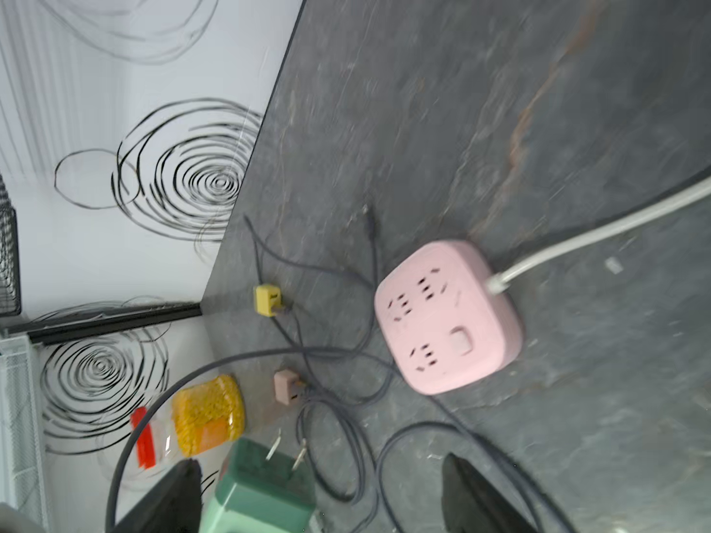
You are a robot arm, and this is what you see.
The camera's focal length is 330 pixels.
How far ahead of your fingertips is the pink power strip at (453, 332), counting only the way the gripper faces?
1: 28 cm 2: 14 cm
2
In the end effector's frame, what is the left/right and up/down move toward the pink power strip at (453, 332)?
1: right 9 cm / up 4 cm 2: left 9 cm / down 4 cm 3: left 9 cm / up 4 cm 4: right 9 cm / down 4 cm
4
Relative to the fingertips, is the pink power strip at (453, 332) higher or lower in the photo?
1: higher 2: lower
1
